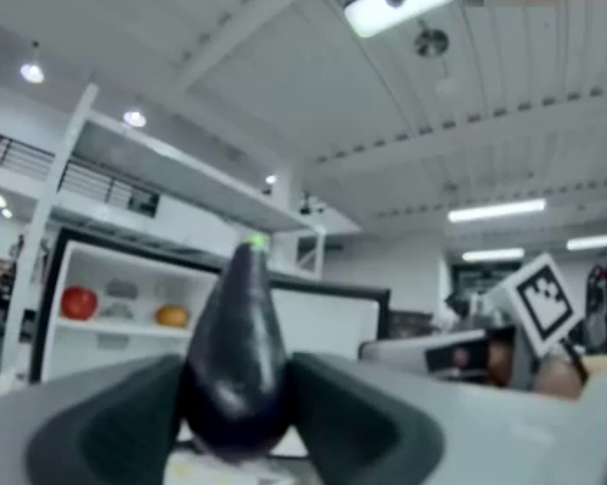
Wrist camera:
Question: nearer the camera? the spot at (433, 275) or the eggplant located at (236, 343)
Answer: eggplant located at (236, 343)

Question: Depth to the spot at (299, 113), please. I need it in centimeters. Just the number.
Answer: 231.6

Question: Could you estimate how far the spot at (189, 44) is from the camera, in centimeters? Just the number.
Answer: 150.5

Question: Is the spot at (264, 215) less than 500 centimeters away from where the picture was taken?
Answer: yes

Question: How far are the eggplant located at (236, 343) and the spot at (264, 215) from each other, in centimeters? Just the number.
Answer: 198.8

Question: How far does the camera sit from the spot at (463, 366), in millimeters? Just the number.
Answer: 200

